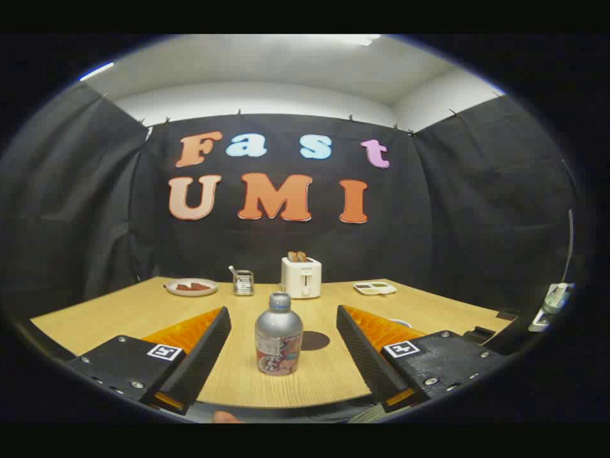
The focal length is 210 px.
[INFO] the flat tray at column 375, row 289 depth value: 75 cm.
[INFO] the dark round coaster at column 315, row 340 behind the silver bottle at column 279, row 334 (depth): 14 cm.
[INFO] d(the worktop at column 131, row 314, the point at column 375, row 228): 103 cm.
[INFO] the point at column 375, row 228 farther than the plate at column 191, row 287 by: 32 cm.
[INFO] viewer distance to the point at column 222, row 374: 21 cm.
